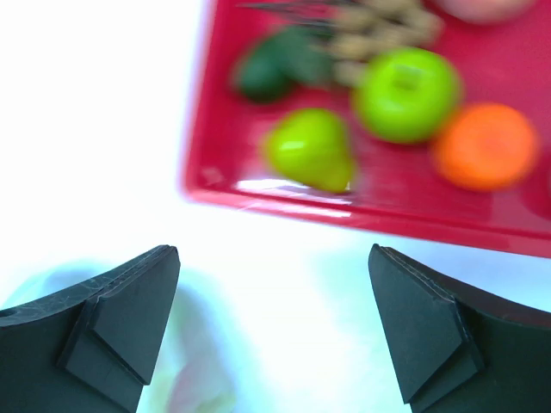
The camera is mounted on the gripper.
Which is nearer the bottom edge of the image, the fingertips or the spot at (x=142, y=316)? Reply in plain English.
The spot at (x=142, y=316) is nearer the bottom of the image than the fingertips.
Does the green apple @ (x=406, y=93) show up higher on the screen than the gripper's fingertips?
Yes.
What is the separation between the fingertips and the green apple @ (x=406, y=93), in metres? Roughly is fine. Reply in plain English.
The distance separating the green apple @ (x=406, y=93) from the fingertips is 0.20 metres.
